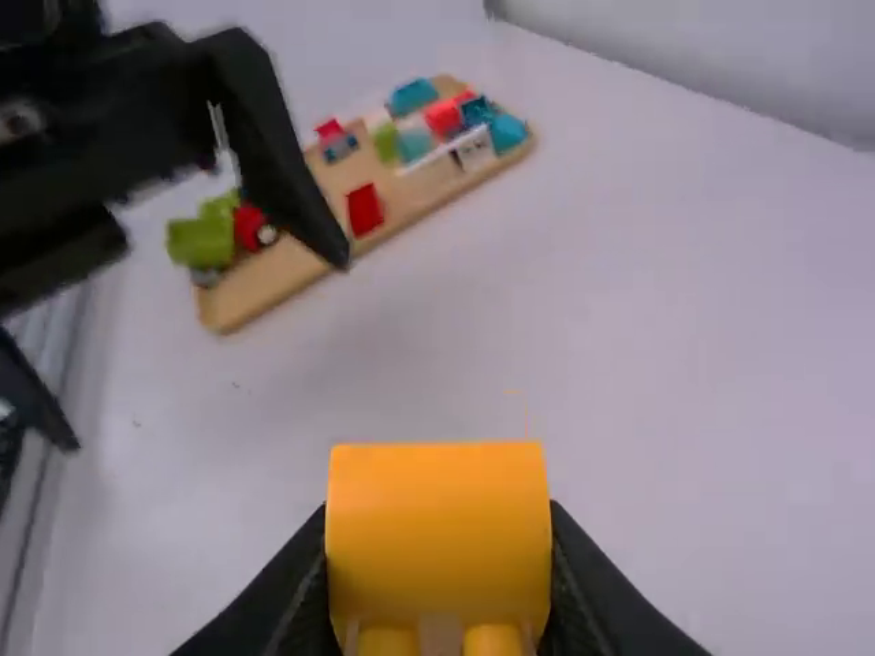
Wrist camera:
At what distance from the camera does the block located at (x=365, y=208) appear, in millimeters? 511 mm
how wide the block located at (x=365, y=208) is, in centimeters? 3.4 cm
